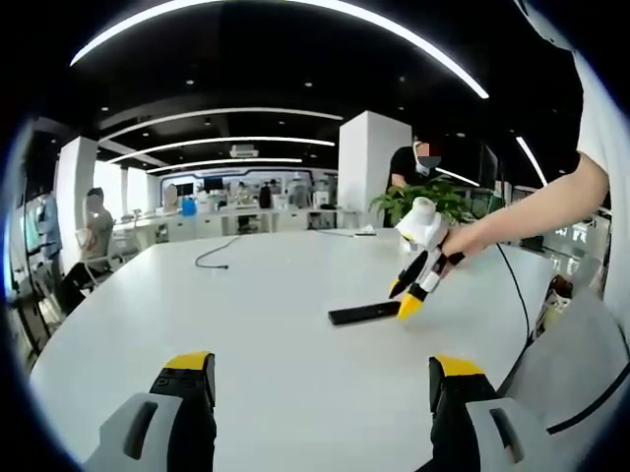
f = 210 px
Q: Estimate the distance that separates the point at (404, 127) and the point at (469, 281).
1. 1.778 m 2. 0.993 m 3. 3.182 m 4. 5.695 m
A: 3
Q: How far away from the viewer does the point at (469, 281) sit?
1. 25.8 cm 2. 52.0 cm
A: 2
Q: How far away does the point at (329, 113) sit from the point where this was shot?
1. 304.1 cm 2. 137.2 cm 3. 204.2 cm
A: 1
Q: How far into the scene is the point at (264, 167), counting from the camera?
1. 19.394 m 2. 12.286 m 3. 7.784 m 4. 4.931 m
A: 4
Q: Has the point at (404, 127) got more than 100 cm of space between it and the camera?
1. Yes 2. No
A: 1
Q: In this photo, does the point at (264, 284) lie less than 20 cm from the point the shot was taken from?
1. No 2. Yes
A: 1
